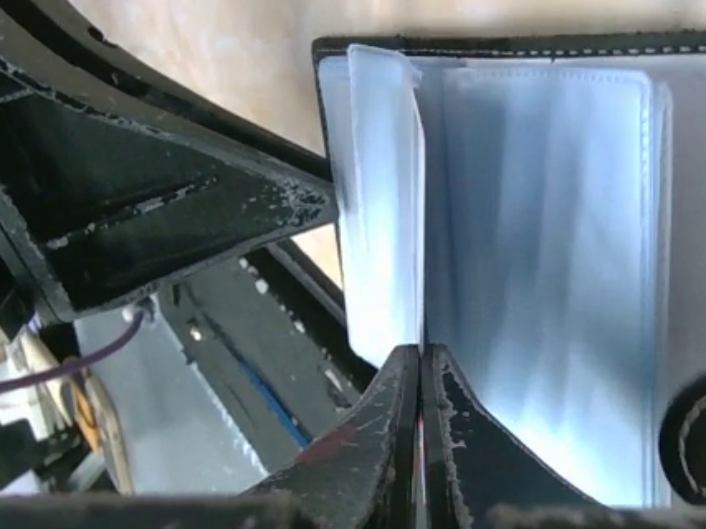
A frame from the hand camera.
Q1. How far back from the lens is point (298, 83)?
A1. Roughly 244 millimeters

Q2. Could you figure out which of point (465, 323) and point (313, 331) is farther away?
A2. Point (313, 331)

Q3. what depth is point (333, 399) at
A3. Roughly 293 millimeters

